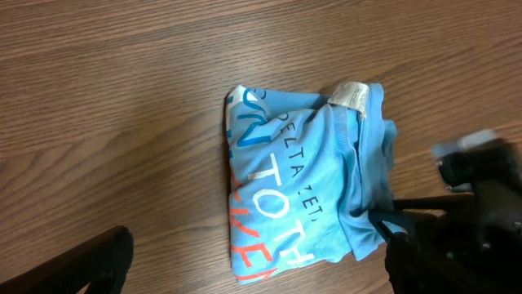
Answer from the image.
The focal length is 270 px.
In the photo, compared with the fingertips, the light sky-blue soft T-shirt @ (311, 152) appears higher.
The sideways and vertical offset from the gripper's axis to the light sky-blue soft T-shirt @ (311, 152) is 0.05 meters right and 0.04 meters down.
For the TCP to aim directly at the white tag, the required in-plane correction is 0.09 meters right and 0.00 meters up.
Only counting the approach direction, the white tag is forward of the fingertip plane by 0.19 meters.
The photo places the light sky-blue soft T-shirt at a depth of 0.26 meters.
